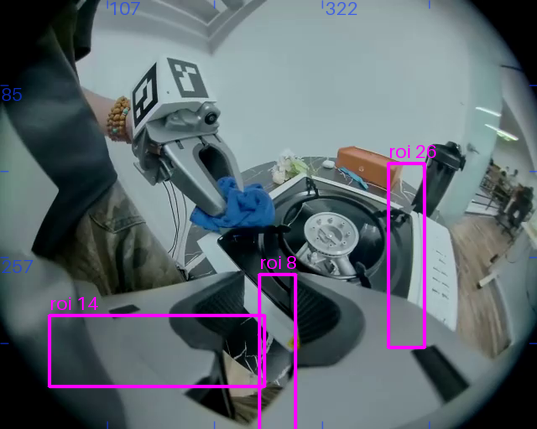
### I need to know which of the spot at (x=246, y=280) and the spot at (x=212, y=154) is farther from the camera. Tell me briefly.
That's the spot at (x=212, y=154).

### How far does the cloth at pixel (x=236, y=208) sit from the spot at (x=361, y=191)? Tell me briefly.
Straight line: 21.8 cm.

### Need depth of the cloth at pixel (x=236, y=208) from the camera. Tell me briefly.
It's roughly 12.9 cm from the lens.

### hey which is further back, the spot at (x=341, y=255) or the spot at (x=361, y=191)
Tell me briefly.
The spot at (x=361, y=191) is more distant.

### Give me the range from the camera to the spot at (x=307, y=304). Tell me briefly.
It's roughly 7.7 cm from the lens.

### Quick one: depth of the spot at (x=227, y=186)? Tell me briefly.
I'd say 14.2 cm.

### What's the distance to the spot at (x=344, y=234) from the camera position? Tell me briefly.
The depth is 14.6 cm.

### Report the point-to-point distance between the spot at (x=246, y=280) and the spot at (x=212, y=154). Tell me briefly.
16.4 cm or so.

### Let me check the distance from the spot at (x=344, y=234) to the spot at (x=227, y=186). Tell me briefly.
15.7 cm

